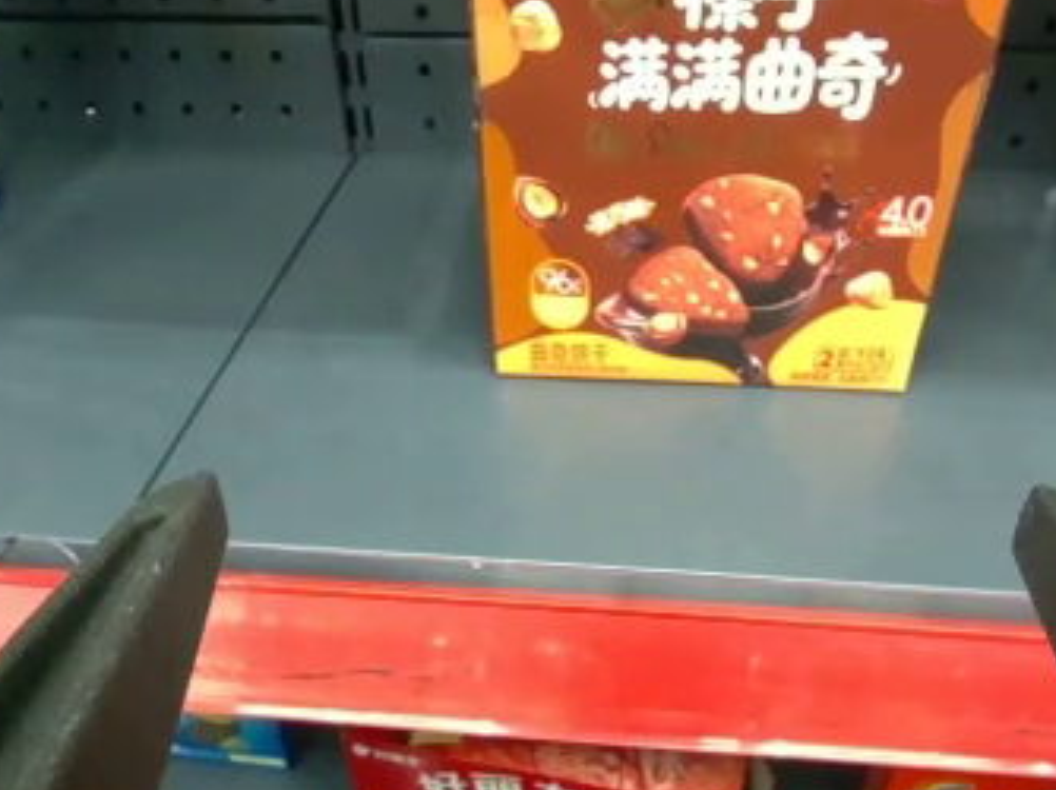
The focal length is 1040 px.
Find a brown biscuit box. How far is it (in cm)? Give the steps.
Position in the image: (731, 115)
Endpoints: (485, 183), (956, 183)
Size in pixels = 956 - 485 = 471 px
True size: about 13.2 cm
Depth = focal length * true size / size in pixels = 1040 * 13.2 / 471 = 29.1 cm
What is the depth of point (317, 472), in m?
0.307
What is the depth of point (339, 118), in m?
0.482
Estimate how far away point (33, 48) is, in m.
0.475
